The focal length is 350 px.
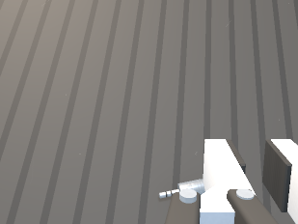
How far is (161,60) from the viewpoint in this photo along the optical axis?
291 mm

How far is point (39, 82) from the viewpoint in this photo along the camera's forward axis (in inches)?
10.88

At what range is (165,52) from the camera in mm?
294

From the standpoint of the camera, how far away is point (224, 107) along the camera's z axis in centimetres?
27.7

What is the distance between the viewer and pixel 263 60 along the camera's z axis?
0.973 feet

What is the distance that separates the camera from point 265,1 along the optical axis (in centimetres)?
32.4

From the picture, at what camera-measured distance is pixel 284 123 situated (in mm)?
274

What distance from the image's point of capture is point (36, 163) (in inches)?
9.89
